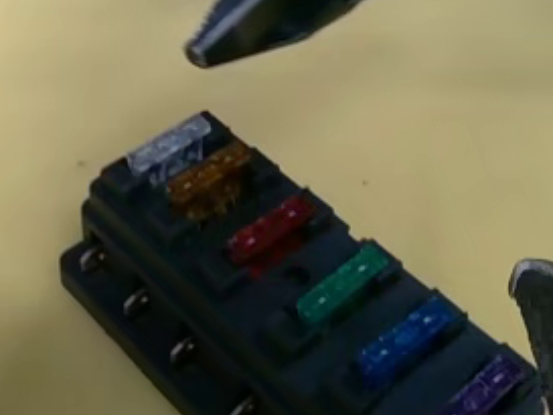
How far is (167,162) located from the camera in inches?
6.48

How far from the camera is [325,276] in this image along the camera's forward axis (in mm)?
153

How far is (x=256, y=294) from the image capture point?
15.1 cm

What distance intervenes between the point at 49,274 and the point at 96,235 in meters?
0.023

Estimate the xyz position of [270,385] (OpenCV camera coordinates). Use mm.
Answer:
(-1, 32, 143)

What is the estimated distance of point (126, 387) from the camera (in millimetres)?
166

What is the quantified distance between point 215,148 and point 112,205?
0.025 meters

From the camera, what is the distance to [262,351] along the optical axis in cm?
14.4

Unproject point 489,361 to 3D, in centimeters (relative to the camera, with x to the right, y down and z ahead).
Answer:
(3.6, 2.6, 14.2)

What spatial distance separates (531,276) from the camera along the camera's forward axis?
0.105m

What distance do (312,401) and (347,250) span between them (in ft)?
0.107

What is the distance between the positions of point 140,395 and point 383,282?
0.056 meters

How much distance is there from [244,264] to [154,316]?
1.00 inches

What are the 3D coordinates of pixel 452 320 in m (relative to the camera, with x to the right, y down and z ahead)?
(0.030, 0.020, 0.146)

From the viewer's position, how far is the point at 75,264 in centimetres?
17.3

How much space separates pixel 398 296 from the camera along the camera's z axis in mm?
152

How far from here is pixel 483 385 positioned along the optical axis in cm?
13.7
